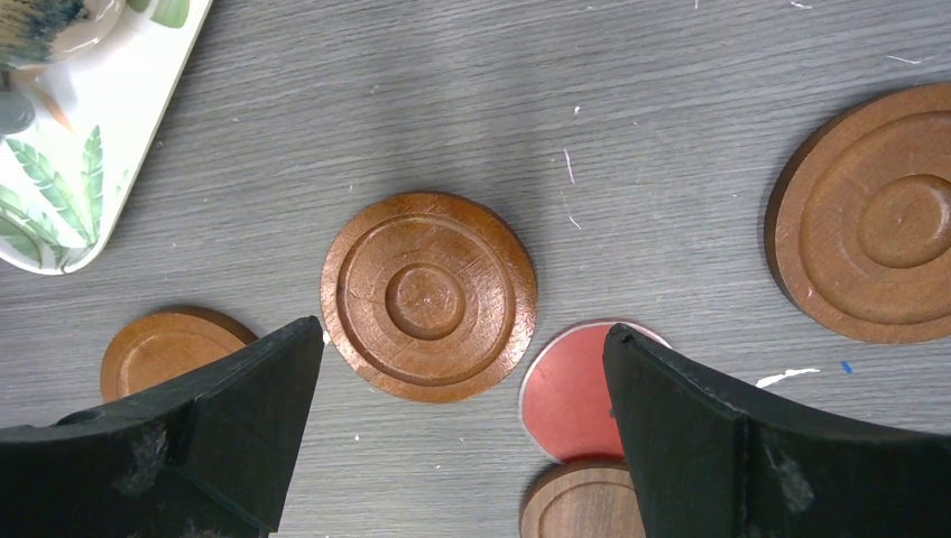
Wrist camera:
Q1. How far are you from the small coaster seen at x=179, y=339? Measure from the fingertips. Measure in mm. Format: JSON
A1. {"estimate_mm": 197}

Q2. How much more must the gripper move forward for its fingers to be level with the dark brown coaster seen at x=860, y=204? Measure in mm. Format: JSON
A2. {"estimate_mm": 71}

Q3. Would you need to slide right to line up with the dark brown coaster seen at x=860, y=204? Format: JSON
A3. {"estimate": true}

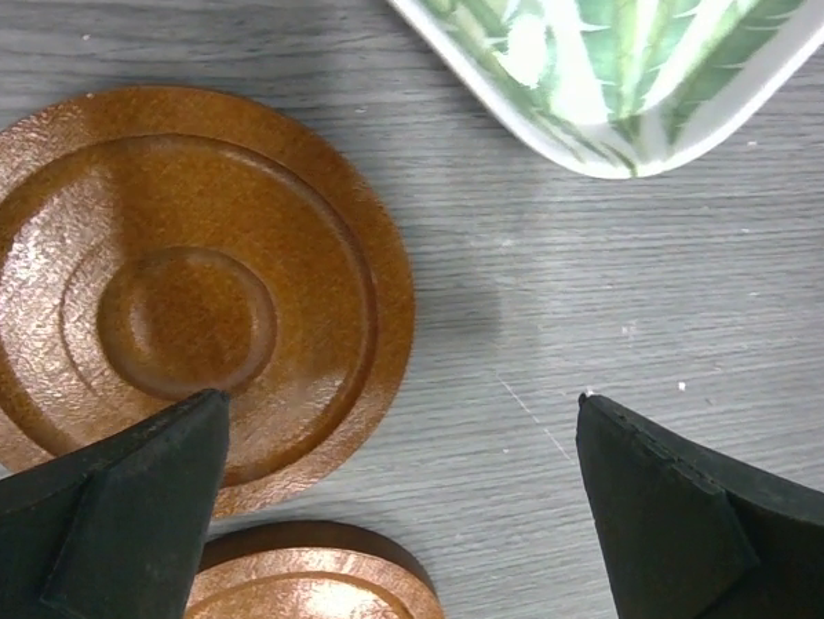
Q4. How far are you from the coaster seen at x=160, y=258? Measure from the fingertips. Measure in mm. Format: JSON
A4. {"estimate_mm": 66}

